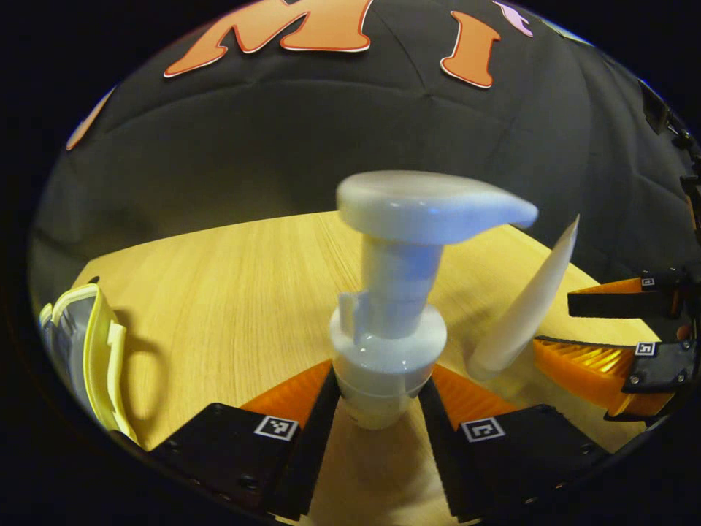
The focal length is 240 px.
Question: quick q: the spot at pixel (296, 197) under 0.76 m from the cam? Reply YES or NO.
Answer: YES.

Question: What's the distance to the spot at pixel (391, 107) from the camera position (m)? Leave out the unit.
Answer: 0.369

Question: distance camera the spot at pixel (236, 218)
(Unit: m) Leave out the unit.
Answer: 0.468

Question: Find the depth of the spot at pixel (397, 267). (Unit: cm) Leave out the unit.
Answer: 6.5

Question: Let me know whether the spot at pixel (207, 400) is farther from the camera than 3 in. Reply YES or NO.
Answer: YES.

